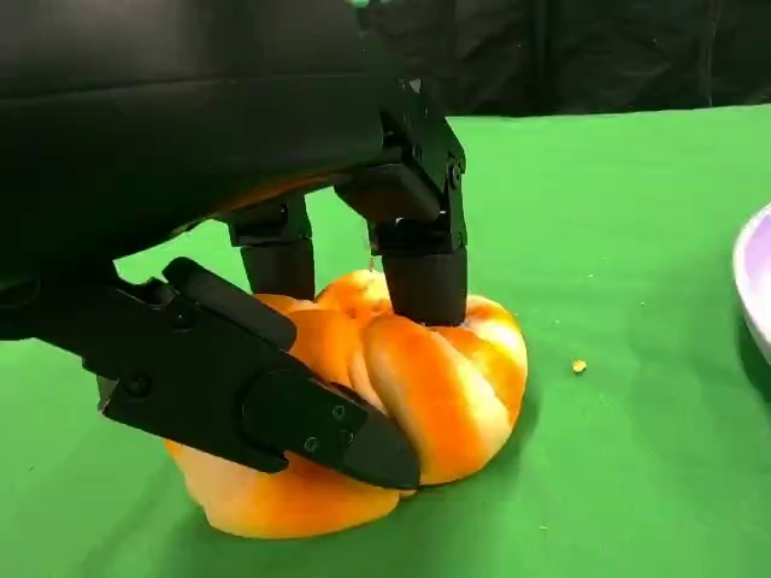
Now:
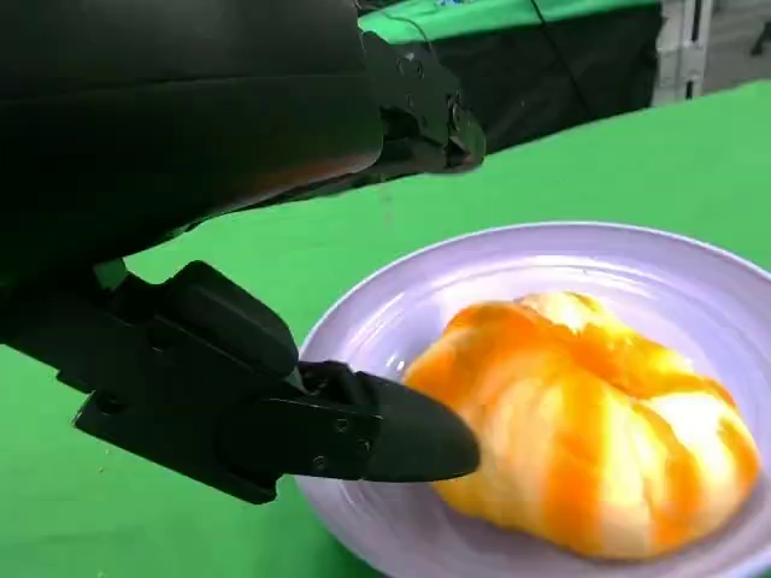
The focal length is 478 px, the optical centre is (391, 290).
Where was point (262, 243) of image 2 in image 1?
[530, 151]
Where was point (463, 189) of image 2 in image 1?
out of view
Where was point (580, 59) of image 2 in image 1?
out of view
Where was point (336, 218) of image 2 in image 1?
[628, 138]
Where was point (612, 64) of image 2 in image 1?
out of view
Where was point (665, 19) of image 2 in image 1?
out of view
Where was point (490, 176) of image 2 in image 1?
out of view
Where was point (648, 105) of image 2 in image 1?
out of view
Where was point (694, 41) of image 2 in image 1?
out of view
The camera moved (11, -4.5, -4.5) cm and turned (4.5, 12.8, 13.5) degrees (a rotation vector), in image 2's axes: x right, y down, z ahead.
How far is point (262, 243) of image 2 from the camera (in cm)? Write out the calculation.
Same point in image 1: (530, 151)
Lens distortion: small
With the camera's turn undone = (530, 151) rotated by (-4.5, -12.8, -13.5) degrees = (389, 180)
Shift in x = 389 - 262 = 127 px
Pixels from centre = 389 - 391 = -2 px
Depth = (focal length * move right - pixels from centre * move ahead) / shift = (478 * 11 - (-2) * (-4.5)) / 127 = (5258 - 9) / 127 = 5249 / 127 = 41.3 cm
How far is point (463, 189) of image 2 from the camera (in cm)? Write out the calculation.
Same point in image 1: out of view, so can't triangulate
Depth: about 39.1 cm
